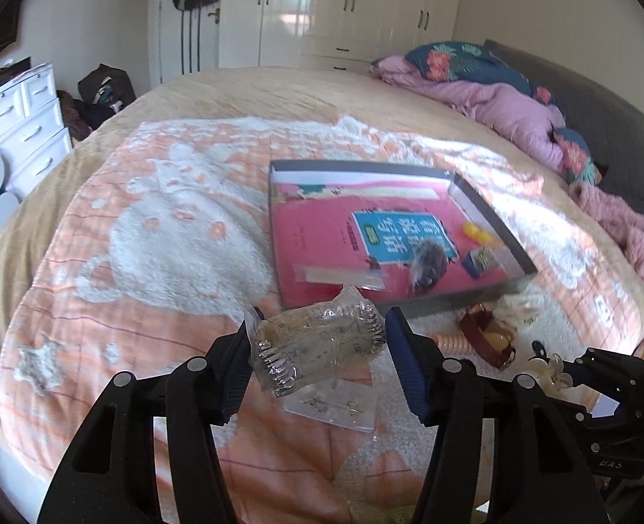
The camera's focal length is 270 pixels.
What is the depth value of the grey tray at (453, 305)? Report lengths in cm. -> roughly 23.2 centimetres
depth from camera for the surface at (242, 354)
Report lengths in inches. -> roughly 3.6 inches
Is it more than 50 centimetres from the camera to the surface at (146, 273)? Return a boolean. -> false
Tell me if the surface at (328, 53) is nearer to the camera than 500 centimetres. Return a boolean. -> true
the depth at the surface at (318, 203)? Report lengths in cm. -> roughly 33.1 centimetres
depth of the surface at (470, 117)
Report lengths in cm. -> roughly 102.6 centimetres
